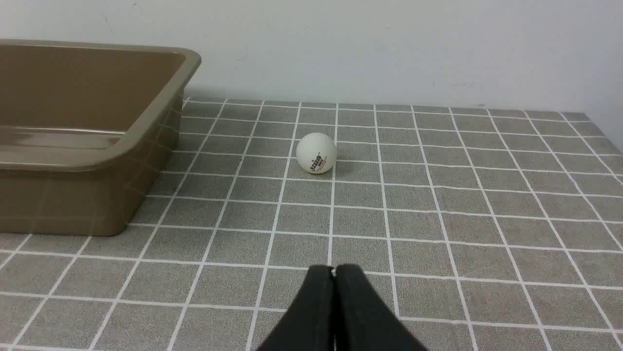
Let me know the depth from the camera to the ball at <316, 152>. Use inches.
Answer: 17.2
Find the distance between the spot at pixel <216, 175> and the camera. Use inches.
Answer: 17.5
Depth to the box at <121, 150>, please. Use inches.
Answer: 11.9
